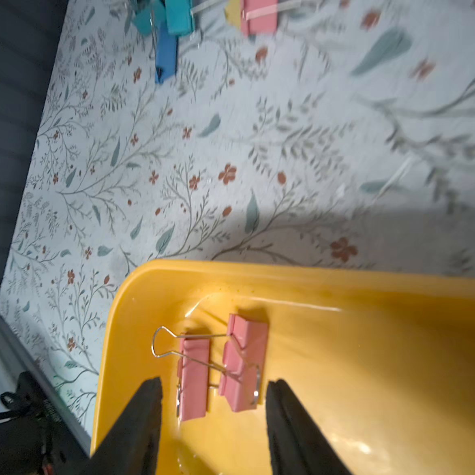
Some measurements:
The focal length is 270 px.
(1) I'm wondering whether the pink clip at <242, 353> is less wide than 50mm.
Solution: yes
